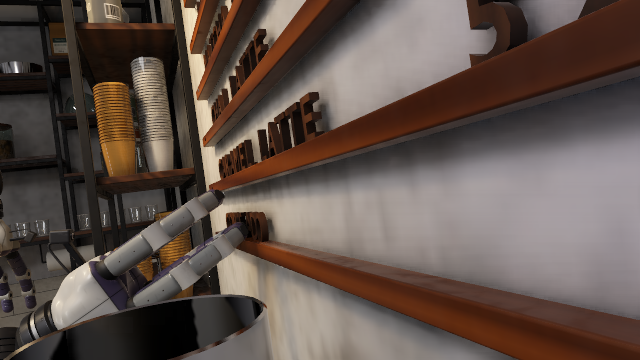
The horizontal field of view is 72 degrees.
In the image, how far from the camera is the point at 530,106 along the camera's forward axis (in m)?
0.181

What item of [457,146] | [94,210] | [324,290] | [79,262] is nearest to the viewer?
[457,146]

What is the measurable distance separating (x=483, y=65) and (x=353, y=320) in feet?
0.884

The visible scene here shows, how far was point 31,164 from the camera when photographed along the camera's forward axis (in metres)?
2.481

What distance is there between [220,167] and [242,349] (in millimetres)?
609

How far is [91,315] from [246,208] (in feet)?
0.922

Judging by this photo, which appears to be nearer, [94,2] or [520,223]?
[520,223]

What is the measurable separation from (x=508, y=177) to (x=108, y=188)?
1254 millimetres

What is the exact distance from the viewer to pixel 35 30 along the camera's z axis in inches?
103.85

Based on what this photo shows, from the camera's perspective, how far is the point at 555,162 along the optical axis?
17.7cm

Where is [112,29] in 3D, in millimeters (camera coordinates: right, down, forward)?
(-529, -383, 1117)

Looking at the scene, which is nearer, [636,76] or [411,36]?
[636,76]

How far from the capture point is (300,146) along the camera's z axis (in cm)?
38.1

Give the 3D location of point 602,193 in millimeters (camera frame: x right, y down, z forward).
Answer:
(103, 5, 160)

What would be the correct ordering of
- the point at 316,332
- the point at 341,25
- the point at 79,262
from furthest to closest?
the point at 79,262
the point at 316,332
the point at 341,25

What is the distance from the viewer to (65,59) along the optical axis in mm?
2409

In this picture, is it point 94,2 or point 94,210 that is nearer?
point 94,210

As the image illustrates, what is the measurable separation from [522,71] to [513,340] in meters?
0.106

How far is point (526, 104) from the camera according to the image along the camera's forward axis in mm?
172

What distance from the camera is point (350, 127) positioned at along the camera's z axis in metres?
0.288

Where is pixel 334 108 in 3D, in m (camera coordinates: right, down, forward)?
(0.012, -0.059, 0.364)

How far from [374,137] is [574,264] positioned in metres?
0.125

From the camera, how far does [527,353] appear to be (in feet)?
0.563
